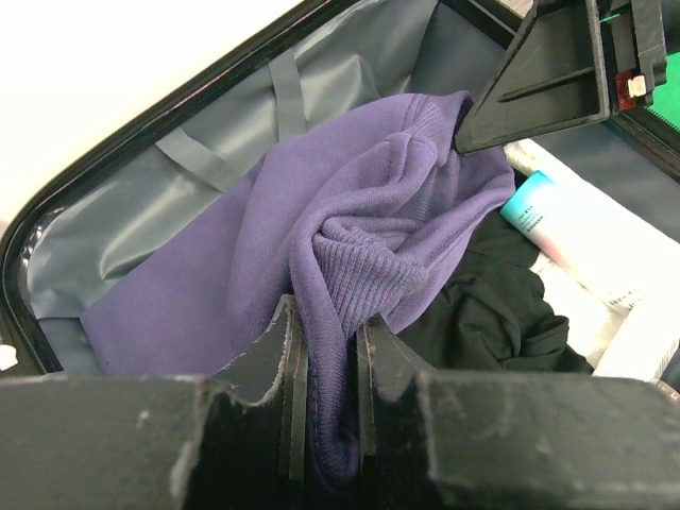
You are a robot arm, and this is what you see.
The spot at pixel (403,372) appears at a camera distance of eight centimetres.
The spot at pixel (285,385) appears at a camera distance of nine centimetres.
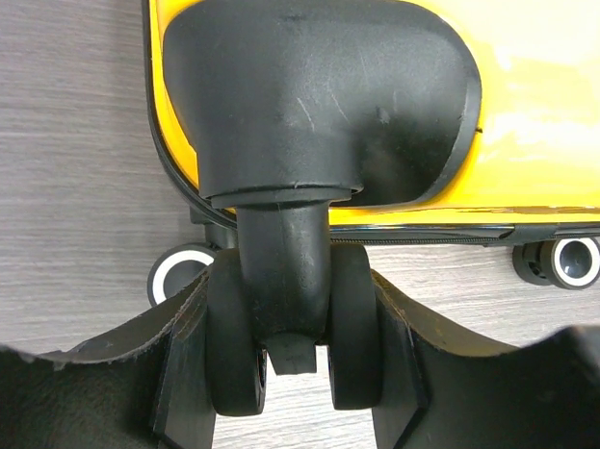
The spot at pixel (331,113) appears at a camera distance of eight centimetres.
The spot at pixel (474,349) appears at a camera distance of seven centimetres.
